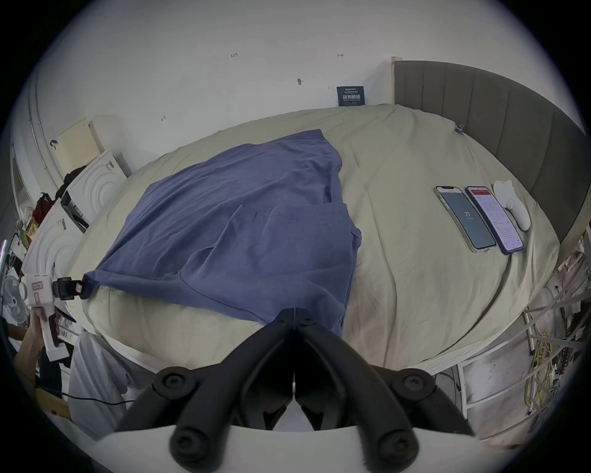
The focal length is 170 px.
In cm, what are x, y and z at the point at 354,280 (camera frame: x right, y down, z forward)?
(6.5, 4.8, 18.3)

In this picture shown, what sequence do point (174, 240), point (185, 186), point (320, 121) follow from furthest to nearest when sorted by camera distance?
point (320, 121) > point (185, 186) > point (174, 240)

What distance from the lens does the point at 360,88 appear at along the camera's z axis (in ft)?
2.588

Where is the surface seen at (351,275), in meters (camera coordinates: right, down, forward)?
(0.057, 0.040, 0.173)

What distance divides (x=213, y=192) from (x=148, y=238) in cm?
17.9

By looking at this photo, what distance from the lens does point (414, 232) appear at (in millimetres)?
204

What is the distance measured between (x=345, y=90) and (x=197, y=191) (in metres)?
1.065

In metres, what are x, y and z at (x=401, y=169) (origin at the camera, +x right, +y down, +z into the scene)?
(0.210, -0.133, 0.291)

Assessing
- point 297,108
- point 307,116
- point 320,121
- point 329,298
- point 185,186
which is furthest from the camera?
point 297,108

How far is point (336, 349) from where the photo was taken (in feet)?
0.212

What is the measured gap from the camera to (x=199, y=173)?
0.425 m

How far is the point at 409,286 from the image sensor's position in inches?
6.42

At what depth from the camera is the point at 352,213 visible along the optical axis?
244mm

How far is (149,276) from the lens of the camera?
222 millimetres

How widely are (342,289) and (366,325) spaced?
0.151 ft

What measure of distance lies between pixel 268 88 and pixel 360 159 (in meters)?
0.922

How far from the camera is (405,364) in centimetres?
11.7

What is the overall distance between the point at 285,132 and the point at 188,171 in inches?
13.61

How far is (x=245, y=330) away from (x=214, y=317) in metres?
0.048

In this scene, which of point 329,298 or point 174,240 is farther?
point 174,240

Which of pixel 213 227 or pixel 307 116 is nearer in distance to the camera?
pixel 213 227

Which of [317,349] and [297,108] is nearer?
[317,349]

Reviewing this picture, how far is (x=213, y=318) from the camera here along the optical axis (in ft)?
0.601
